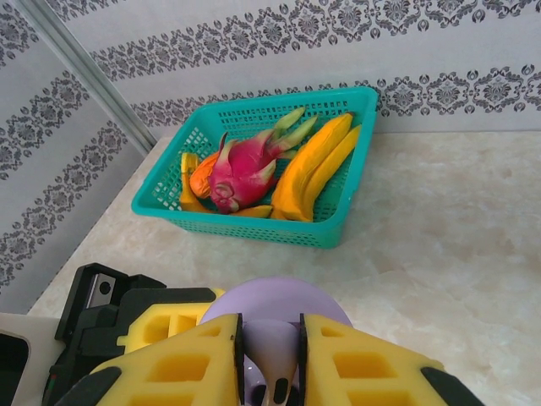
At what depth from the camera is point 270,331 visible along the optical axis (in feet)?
0.29

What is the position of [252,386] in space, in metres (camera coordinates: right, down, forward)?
(-0.005, 0.051, 0.094)

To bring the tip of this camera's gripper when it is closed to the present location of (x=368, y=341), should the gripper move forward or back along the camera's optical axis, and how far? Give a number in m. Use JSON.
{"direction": "back", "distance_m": 0.020}

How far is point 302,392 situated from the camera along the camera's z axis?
0.09 metres

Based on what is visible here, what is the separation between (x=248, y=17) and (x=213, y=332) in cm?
52.5

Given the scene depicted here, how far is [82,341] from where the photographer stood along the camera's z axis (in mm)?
157

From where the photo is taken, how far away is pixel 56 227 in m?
0.70

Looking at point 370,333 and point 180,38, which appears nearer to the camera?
point 370,333

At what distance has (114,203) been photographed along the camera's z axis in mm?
742

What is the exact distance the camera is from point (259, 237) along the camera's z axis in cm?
50.2

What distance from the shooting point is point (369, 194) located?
504 mm

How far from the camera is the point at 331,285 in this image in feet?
1.43

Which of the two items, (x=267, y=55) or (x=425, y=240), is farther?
(x=267, y=55)

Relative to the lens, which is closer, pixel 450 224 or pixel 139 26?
pixel 450 224

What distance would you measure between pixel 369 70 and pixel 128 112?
57.7 cm

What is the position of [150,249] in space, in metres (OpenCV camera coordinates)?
(-0.218, 0.077, 0.605)

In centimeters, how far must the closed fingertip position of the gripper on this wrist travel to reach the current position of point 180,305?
5.5

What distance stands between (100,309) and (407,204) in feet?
1.38

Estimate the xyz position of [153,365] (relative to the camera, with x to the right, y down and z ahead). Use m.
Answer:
(-0.023, 0.032, 0.065)

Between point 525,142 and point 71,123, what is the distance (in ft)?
2.73

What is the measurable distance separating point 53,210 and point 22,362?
625 mm

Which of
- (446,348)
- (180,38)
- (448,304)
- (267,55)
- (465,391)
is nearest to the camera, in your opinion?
(465,391)

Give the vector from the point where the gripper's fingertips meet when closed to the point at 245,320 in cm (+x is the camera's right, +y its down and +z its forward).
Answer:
(-0.8, -0.1, 0.7)

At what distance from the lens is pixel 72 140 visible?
0.72 meters

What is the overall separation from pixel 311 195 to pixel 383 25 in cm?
24.8

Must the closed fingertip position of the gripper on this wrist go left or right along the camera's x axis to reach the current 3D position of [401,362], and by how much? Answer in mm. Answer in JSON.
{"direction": "right", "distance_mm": 25}

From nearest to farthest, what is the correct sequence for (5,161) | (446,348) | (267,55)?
(446,348)
(267,55)
(5,161)
